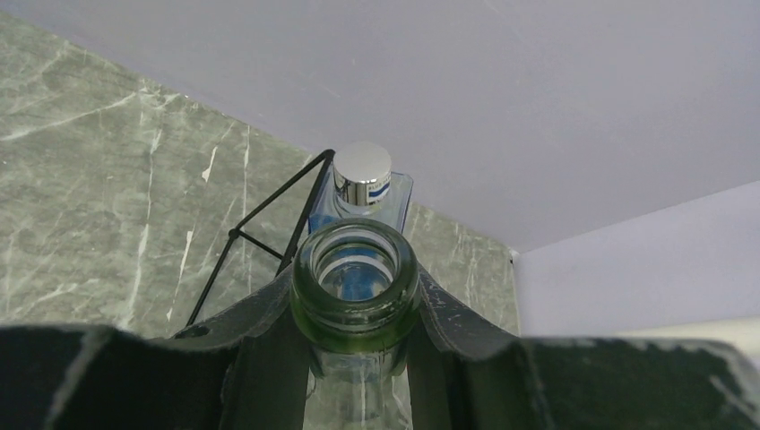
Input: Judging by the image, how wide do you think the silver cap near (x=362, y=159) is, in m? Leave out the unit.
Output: 0.032
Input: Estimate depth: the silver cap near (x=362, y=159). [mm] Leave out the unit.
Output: 223
